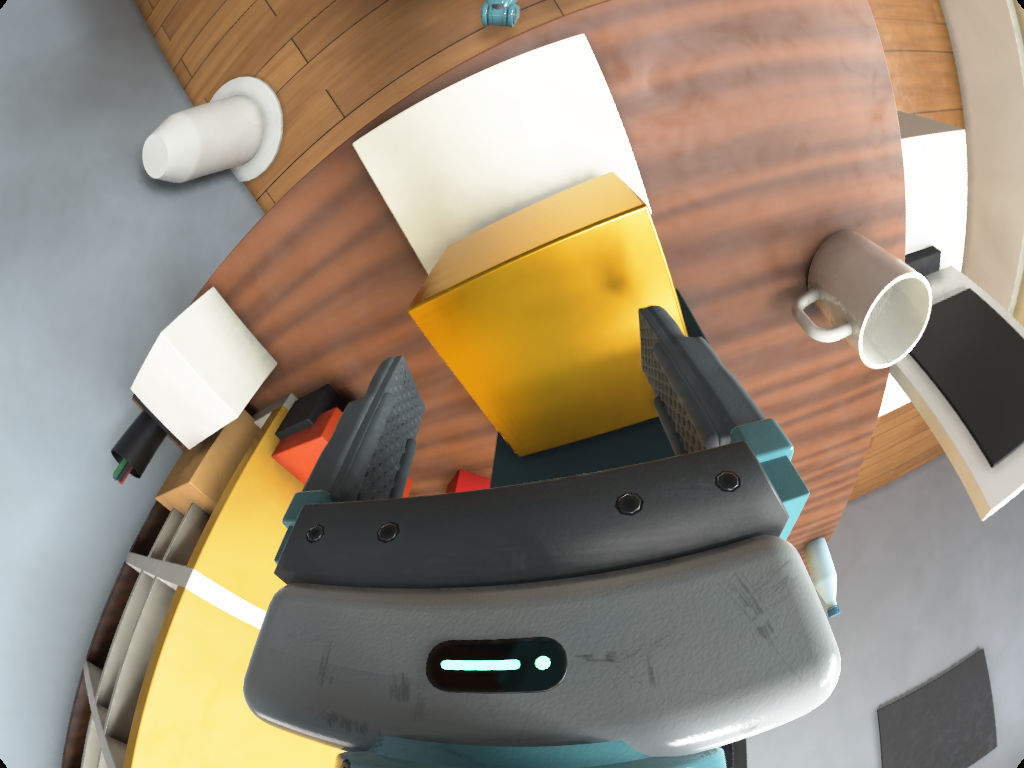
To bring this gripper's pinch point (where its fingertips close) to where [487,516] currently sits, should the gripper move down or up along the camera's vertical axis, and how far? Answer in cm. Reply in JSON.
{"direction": "down", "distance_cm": 3.2}

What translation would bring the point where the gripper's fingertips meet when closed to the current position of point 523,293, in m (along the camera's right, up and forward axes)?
(0.000, 0.031, 0.014)

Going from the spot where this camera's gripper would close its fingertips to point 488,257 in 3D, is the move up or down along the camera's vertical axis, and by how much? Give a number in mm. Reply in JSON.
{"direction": "up", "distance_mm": 51}

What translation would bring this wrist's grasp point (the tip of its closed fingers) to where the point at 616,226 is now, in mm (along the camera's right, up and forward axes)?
(38, 55, -11)

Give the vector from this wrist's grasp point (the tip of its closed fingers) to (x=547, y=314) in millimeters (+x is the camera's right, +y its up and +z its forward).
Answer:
(11, 22, 20)

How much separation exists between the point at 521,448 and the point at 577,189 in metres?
0.160

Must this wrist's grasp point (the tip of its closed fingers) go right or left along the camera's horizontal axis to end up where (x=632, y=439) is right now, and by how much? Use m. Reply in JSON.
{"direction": "right", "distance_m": 0.064}

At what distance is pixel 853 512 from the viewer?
176.8 centimetres

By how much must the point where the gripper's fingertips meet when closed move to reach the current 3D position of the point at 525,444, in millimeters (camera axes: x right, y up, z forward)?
(3, -47, 80)

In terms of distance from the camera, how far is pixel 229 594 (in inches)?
9.99

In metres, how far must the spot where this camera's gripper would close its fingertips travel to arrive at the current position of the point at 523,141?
0.169

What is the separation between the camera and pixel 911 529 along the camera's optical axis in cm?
139.3

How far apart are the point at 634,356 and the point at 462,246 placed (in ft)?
0.392

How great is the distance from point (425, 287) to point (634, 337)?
0.354 feet

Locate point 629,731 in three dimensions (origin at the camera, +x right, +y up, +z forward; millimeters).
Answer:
(14, -40, 30)

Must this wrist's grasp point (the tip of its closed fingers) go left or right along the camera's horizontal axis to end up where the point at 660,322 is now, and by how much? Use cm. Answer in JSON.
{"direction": "right", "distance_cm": 4.7}

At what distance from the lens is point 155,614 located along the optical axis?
0.793ft

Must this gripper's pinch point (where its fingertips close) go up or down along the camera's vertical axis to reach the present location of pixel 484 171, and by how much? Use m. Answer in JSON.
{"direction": "up", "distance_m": 0.139}

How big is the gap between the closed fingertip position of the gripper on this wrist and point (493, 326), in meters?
0.035

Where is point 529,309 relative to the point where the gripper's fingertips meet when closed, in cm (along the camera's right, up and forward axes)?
(0.3, 2.5, 1.9)
